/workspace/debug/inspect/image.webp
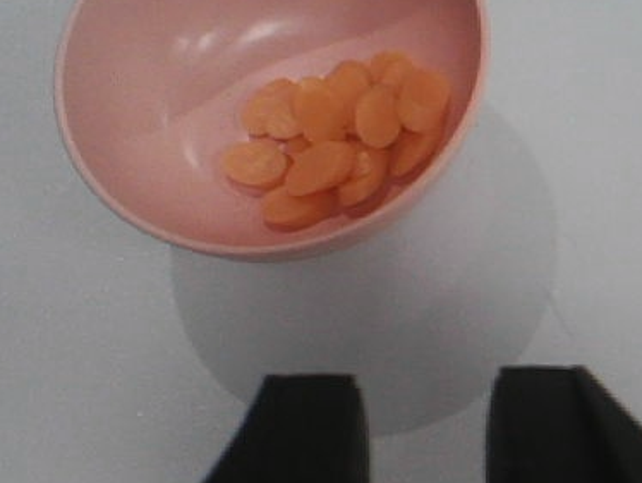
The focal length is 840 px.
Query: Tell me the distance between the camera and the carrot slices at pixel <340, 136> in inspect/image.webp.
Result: Looks like 293mm.
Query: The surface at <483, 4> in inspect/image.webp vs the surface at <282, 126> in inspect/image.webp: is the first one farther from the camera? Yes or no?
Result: No
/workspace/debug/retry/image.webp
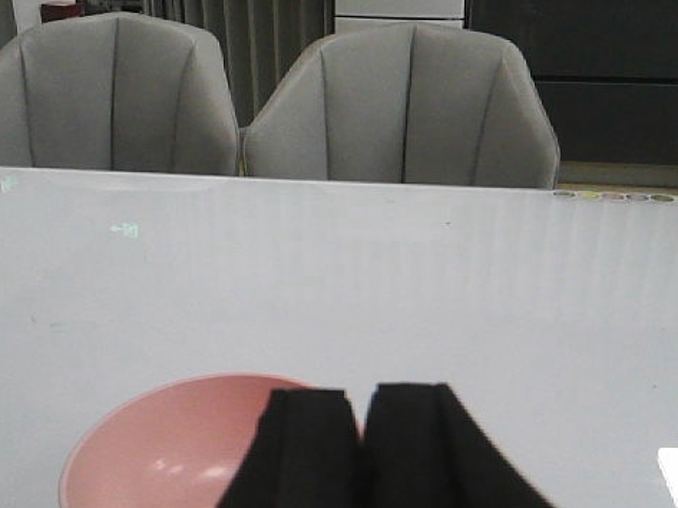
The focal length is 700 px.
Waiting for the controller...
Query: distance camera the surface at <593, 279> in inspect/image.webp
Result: That's 277mm.
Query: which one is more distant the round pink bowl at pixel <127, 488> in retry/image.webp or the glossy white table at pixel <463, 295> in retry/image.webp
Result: The glossy white table, it's more distant.
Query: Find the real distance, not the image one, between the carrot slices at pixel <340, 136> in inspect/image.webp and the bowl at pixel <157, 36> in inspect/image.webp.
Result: Straight line: 75mm.
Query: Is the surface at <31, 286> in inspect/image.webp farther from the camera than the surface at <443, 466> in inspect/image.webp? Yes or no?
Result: Yes
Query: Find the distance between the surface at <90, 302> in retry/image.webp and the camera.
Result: 590mm from the camera.
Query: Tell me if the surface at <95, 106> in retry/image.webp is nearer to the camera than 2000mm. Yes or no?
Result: Yes
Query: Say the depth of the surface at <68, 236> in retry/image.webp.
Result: I'd say 725mm.
